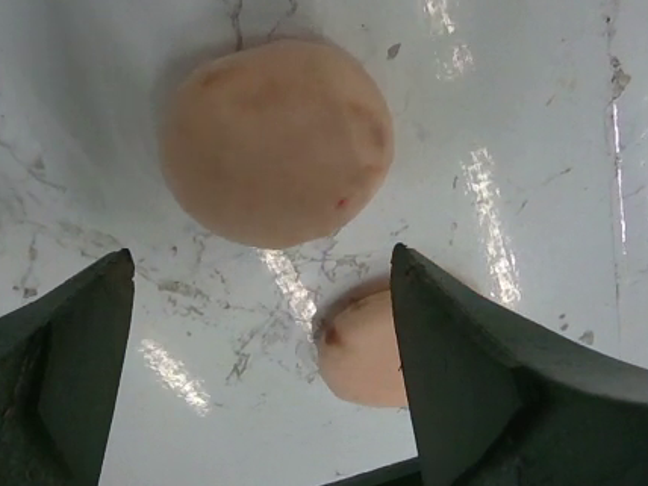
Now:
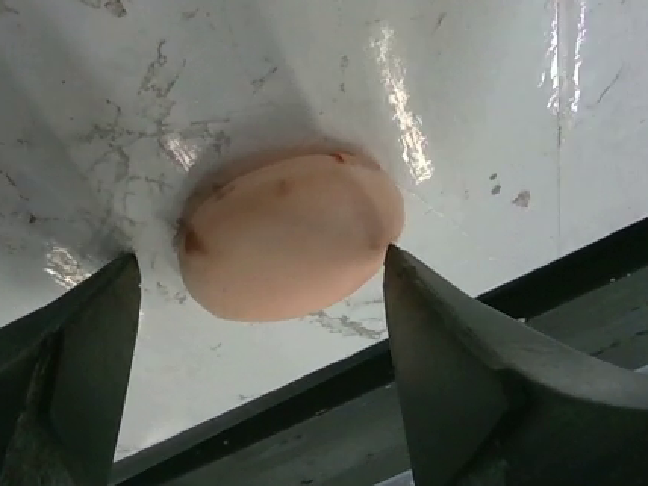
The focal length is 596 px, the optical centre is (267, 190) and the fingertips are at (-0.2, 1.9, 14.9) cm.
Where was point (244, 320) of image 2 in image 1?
[358, 403]
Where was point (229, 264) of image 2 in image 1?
[356, 356]
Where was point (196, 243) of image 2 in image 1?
[335, 337]
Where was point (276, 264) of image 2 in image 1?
[389, 362]
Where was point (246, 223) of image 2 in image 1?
[372, 329]
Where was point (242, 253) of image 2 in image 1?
[366, 349]
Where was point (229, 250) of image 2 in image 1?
[358, 346]
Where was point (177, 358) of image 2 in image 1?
[296, 427]
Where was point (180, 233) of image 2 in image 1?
[322, 330]
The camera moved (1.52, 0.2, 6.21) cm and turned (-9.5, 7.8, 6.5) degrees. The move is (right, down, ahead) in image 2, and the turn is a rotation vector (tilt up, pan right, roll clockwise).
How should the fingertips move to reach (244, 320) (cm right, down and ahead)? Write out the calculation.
Same point in image 1: (358, 403)
Lens distortion: small
Without the rotation = (358, 403) rotated by (9.5, -7.8, -6.5) degrees = (291, 289)
Disparity in x = 291 − 244 = 47 px
Pixels from centre = 291 − 267 = 24 px
Depth = (focal length × move right − pixels from centre × move ahead) / disparity = (596 × 1.52 − 24 × 6.21) / 47 = (905.92 − 149.04) / 47 = 756.88 / 47 = 16.1 cm
Right of the camera = (x − centre x) × depth / focal length = (244 − 267) × 16.1 / 596 = -0.6 cm
Down from the camera = (y − centre y) × depth / focal length = (320 − 190) × 16.1 / 596 = 3.5 cm
Offset = (right, down, depth) − fingertips = (-0.6, 3.5, 16.1) − (-0.2, 1.9, 14.9) = (-0.4, 1.6, 1.2) cm
Between the fingers? no
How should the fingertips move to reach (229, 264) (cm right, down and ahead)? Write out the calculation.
Same point in image 1: (356, 356)
Lens distortion: small
Without the rotation = (356, 356) rotated by (9.5, -7.8, -6.5) degrees = (285, 246)
Disparity in x = 285 − 229 = 56 px
Pixels from centre = 285 − 267 = 18 px
Depth = (focal length × move right − pixels from centre × move ahead) / disparity = (596 × 1.52 − 18 × 6.21) / 56 = (905.92 − 111.78) / 56 = 794.14 / 56 = 14.2 cm
Right of the camera = (x − centre x) × depth / focal length = (229 − 267) × 14.2 / 596 = -0.9 cm
Down from the camera = (y − centre y) × depth / focal length = (264 − 190) × 14.2 / 596 = 1.8 cm
Offset = (right, down, depth) − fingertips = (-0.9, 1.8, 14.2) − (-0.2, 1.9, 14.9) = (-0.7, -0.1, -0.7) cm
Between the fingers? yes
